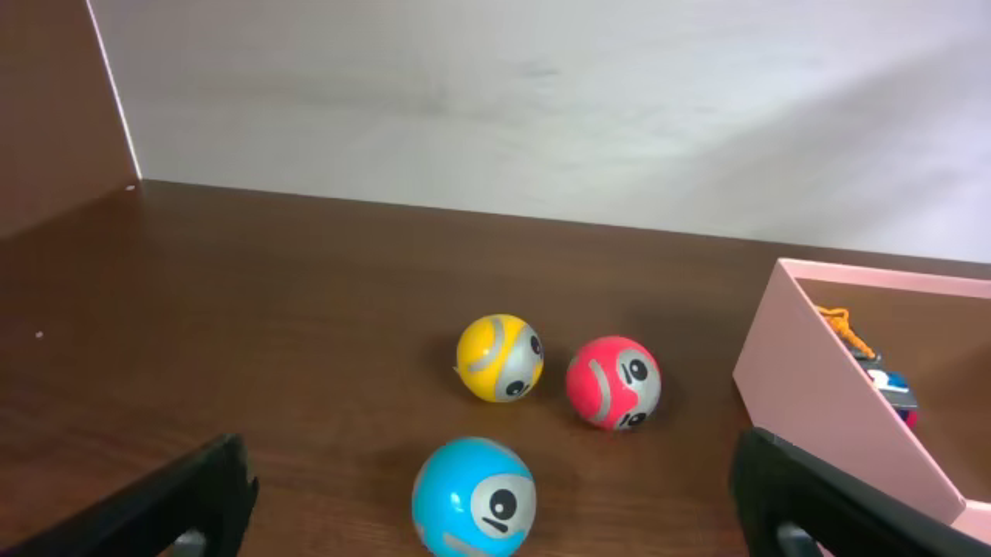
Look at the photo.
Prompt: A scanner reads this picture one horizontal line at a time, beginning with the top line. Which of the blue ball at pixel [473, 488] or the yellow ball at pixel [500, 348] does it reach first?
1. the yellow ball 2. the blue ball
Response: 1

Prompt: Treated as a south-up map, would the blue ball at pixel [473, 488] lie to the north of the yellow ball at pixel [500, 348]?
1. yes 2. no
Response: 1

